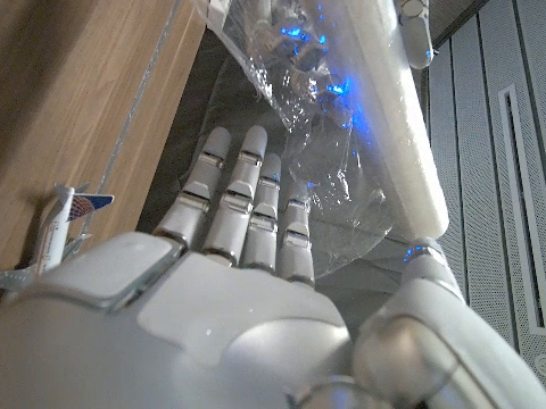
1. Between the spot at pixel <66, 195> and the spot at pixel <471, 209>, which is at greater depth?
That's the spot at pixel <471, 209>.
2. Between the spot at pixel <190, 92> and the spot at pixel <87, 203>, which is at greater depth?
That's the spot at pixel <190, 92>.
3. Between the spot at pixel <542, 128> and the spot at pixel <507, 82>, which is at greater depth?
That's the spot at pixel <507, 82>.
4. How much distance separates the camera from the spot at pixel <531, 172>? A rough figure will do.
It's roughly 1.17 m from the lens.
